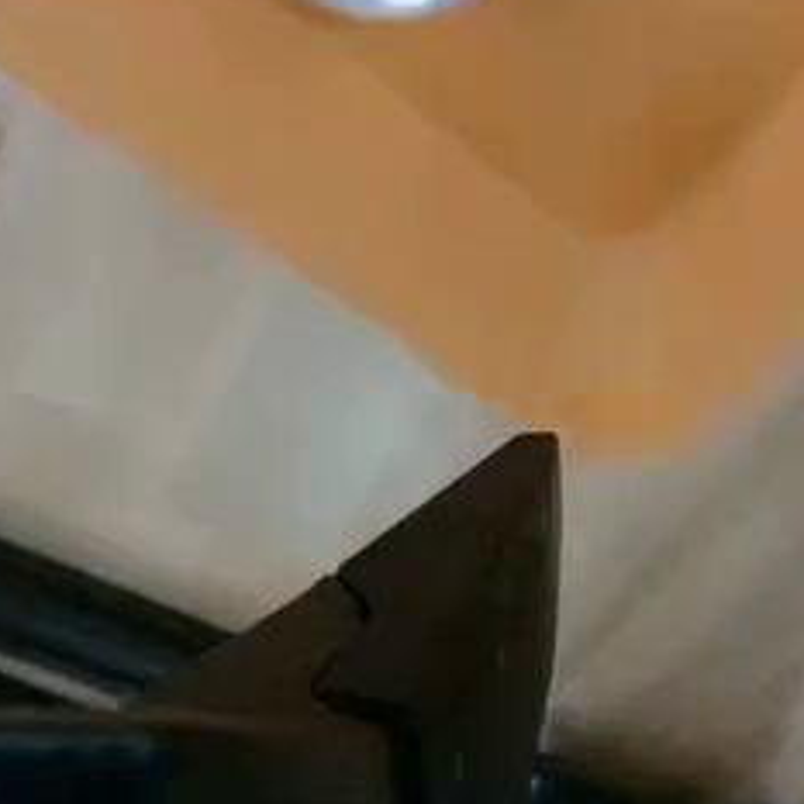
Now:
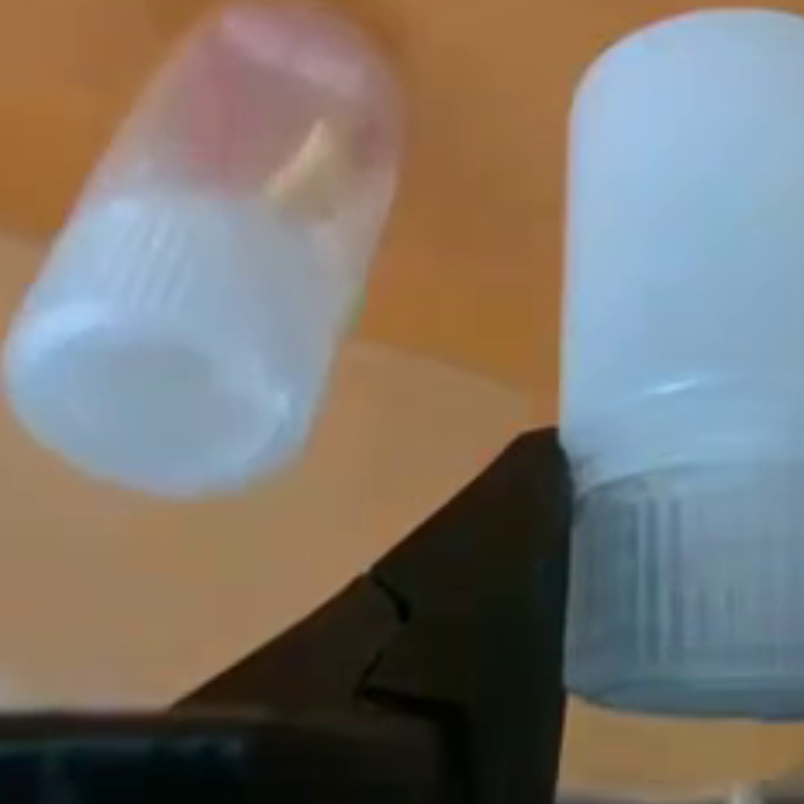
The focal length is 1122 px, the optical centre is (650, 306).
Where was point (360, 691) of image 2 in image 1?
on the gripper
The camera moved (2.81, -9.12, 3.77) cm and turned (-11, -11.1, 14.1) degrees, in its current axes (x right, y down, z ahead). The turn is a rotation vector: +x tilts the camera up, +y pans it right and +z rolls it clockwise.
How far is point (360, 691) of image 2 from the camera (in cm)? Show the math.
Match in image 1: it moves with the camera, so can't triangulate
Estimated depth ≈ 6.2 cm
